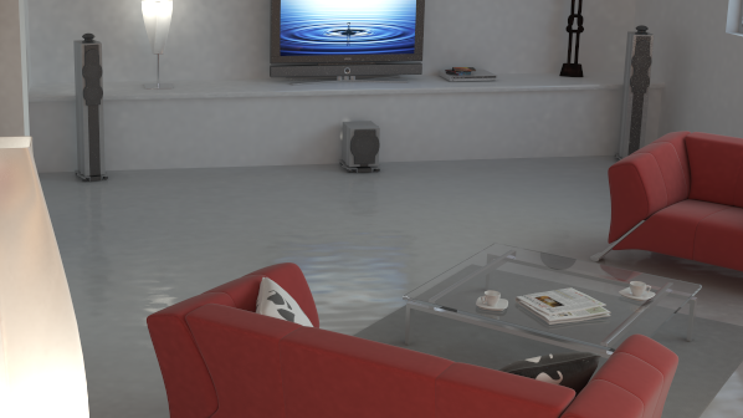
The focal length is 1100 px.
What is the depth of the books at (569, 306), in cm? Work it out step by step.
Edge pixels: (516, 296), (609, 315)
Actual size: about 46.4 cm
Apparent size = sqrt((609 - 516)^2 + (315 - 296)^2) = 95 px
Distance from the camera = focal length * actual size / apparent size = 1100 * 46.4 / 95 = 537.3 cm
